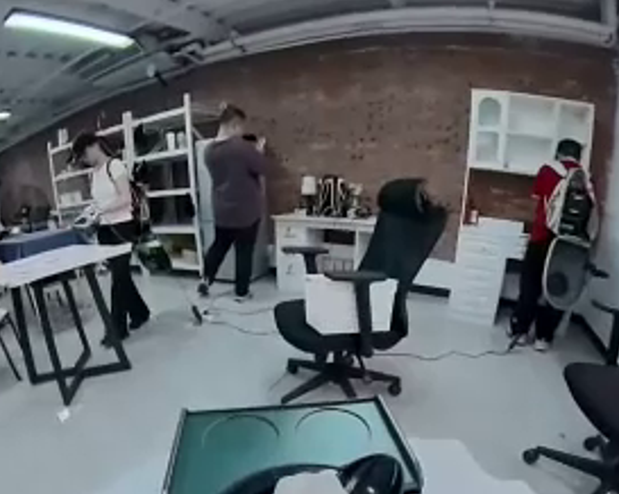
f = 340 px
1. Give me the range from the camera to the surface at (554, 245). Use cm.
193.3 centimeters.
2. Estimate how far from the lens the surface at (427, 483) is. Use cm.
34.6 centimeters.
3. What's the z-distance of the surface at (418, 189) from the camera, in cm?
142.7 centimeters.
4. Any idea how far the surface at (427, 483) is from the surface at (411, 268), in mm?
1153 millimeters.
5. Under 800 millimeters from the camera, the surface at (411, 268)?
Nope.
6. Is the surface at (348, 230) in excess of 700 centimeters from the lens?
Nope.
